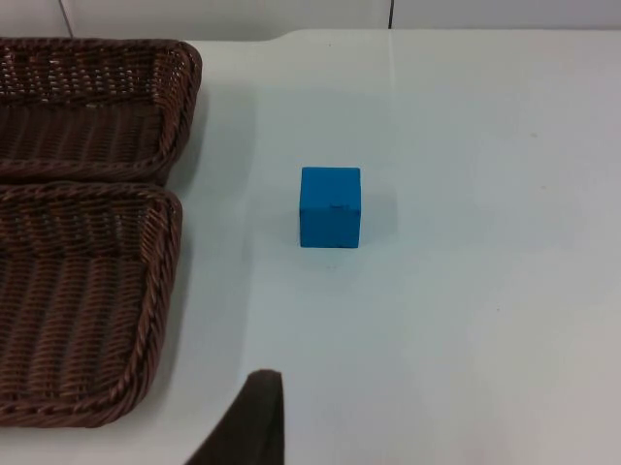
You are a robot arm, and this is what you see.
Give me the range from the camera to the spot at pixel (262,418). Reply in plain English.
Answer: By my estimate, the spot at pixel (262,418) is 9.4 centimetres from the camera.
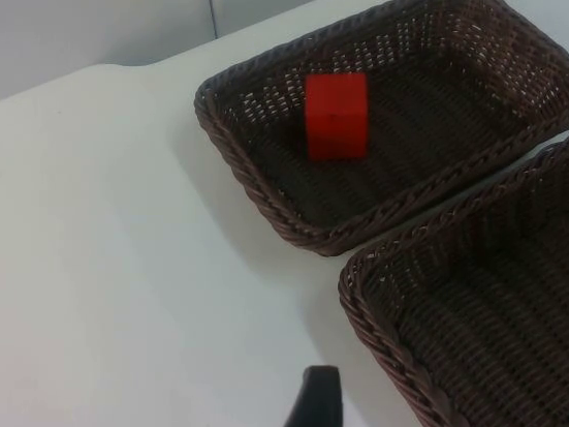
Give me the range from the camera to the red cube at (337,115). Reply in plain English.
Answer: By my estimate, the red cube at (337,115) is 49.4 centimetres from the camera.
